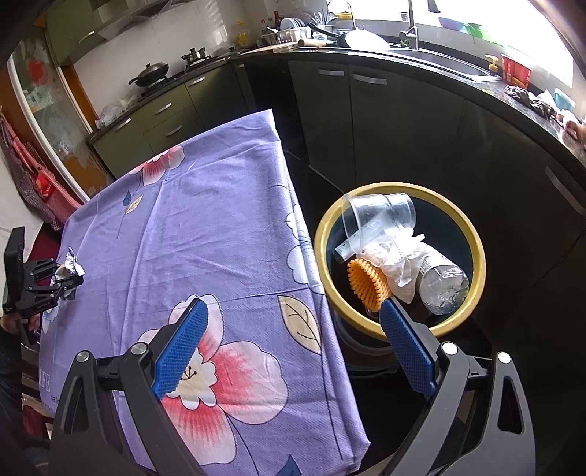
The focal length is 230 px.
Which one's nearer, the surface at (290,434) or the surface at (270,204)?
The surface at (290,434).
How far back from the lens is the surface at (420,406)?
22.0 inches.
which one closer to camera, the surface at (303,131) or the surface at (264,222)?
The surface at (264,222).
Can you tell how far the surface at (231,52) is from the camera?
53.3 inches.
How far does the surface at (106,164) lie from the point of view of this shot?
50.2 inches.
